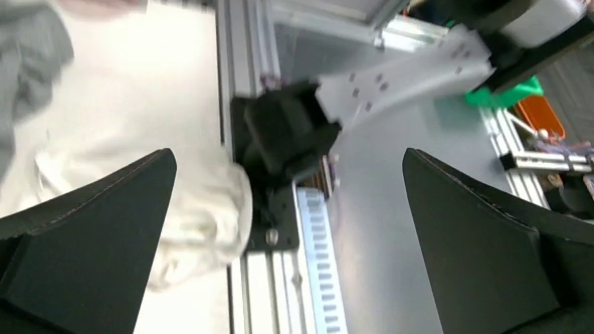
To reach the cloth seen at (20, 46), the white garment seen at (207, 222) would have to move horizontally in the image, toward the left.
The white garment seen at (207, 222) is the target; the vertical direction the cloth seen at (20, 46) needs to travel in the image is down.
